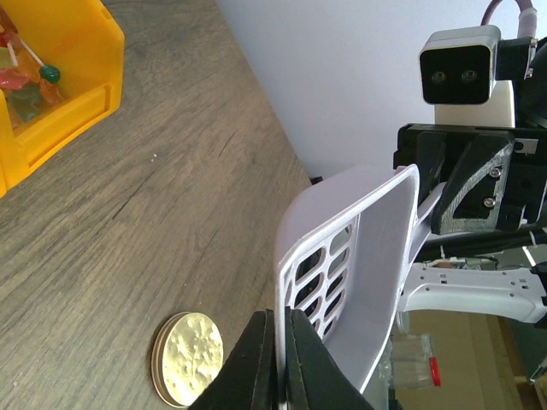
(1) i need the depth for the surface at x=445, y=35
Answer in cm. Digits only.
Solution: 21.1
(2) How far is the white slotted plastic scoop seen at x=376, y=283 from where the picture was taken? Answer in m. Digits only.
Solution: 0.152
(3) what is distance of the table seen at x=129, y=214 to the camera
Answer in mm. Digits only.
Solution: 306
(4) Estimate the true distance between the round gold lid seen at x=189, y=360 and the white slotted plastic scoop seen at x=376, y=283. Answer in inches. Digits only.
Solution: 9.1
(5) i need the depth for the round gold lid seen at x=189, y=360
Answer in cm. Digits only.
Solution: 31.1
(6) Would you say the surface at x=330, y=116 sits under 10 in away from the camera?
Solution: no
